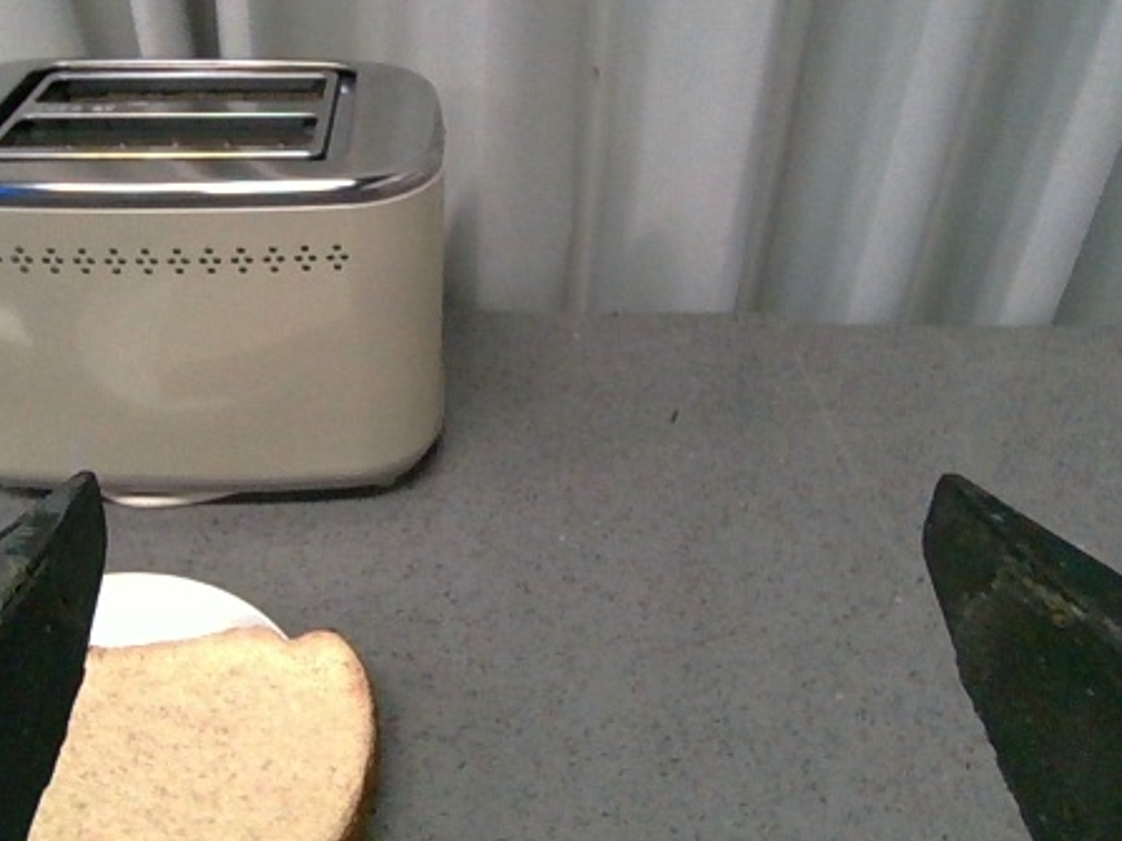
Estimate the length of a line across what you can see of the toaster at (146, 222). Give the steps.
Physical size ~ 22.5 cm
Opposite edges: (146, 61), (146, 500)
Size in the image = 500 - 61 = 439 px
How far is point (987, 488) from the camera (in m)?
0.515
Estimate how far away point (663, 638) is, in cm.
43.4
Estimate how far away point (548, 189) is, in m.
0.661
